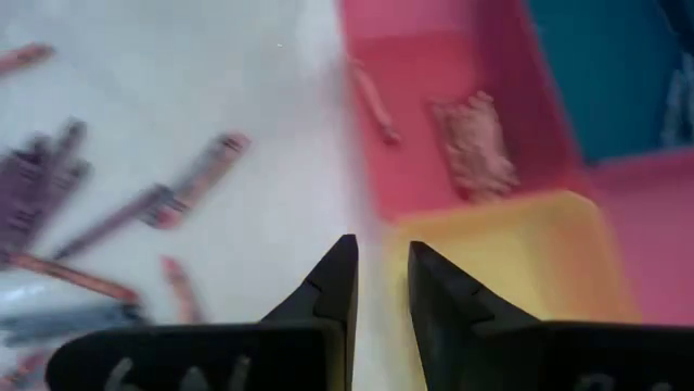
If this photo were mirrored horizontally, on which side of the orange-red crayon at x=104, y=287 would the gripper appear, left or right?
Left
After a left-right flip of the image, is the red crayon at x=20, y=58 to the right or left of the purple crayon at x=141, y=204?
Right
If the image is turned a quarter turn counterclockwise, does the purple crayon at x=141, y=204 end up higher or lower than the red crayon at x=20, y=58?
Higher
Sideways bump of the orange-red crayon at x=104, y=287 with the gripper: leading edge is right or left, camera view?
Left
